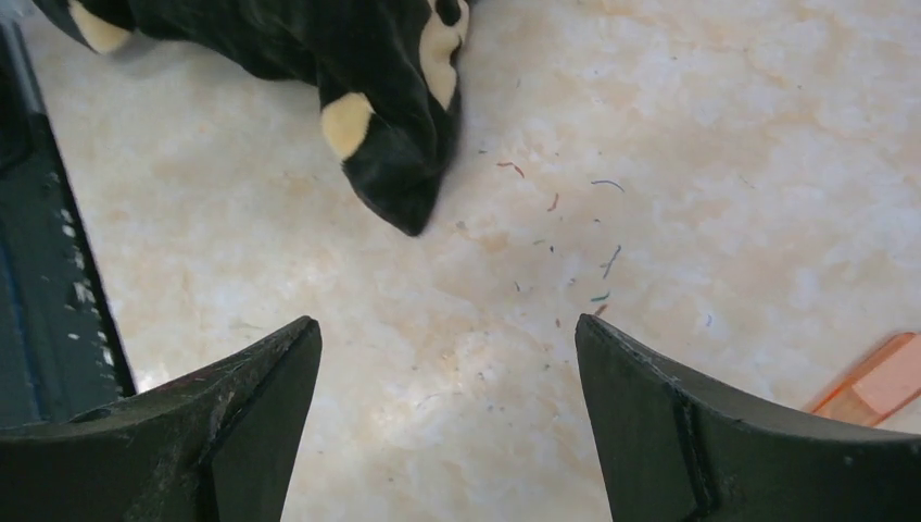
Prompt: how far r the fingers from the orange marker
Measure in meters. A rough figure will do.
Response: 0.25 meters

